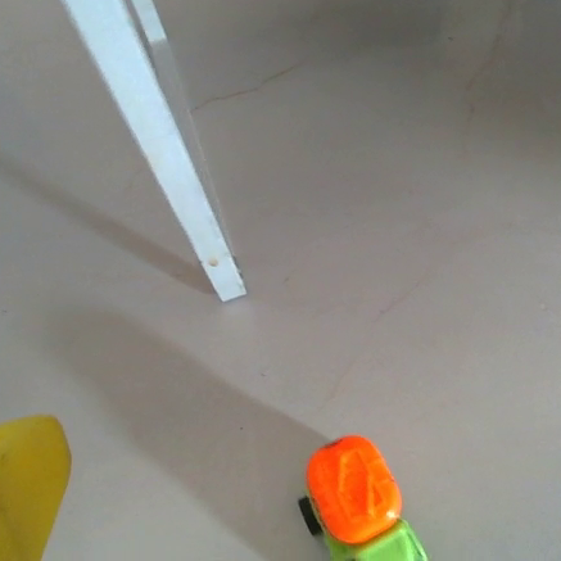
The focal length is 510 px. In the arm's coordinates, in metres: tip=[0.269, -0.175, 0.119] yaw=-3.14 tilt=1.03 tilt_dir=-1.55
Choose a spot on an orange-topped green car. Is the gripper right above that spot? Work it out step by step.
Orange-topped green car: at (351, 506)
Spot straight below the gripper: (329, 495)
Error right in the picture ≈ 0.007 m
Error up in the picture ≈ -0.003 m
Picture right, in the arm's axes = (cos(yaw), sin(yaw)) = (cos(-3.14), sin(-3.14)) = (-1.000, -0.002)
Picture up, in the arm's axes = (-sin(yaw), cos(yaw)) = (0.002, -1.000)
Move = error right · picture right + error up · picture up = 0.007 · (-1.000, -0.002) + (-0.003) · (0.002, -1.000) = (-0.007, 0.003) m
New position = tip + move = (0.269, -0.175) + (-0.007, 0.003) = (0.262, -0.172) m
Length of the move = √((-0.007)² + 0.003²) = 0.008 m
Lined up (within 0.02 m)? 0.008 < 0.02, so yes
